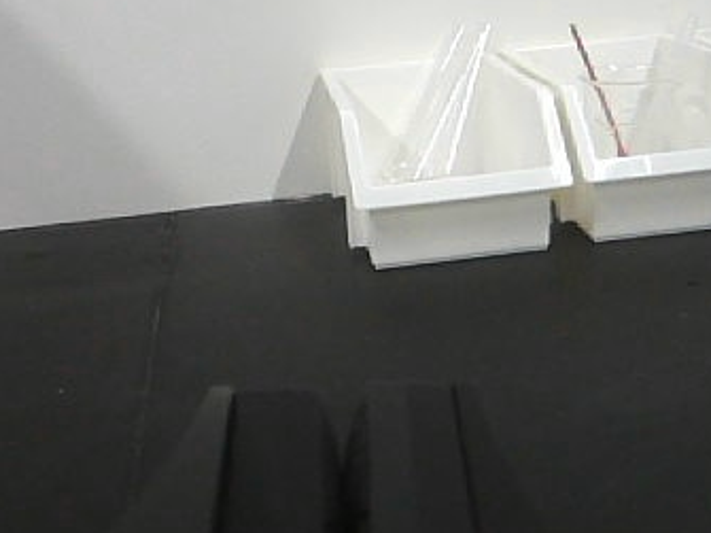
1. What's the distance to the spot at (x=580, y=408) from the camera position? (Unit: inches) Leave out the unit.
21.6
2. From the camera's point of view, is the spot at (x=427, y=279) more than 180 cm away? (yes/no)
No
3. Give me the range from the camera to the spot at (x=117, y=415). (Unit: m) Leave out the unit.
0.582
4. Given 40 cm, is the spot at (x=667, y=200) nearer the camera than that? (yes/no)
No
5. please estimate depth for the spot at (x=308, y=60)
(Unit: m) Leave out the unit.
0.903
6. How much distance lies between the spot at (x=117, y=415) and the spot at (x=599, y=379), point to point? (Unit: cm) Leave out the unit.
26.4
